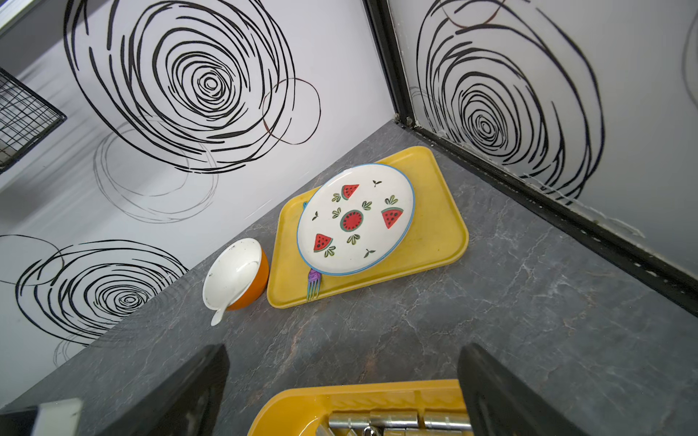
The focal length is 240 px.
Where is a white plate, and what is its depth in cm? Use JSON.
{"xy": [354, 221], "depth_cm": 39.8}
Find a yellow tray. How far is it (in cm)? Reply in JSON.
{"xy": [432, 246], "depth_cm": 32.2}
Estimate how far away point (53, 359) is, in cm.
58.4
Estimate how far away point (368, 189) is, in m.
0.43
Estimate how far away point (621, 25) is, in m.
0.19
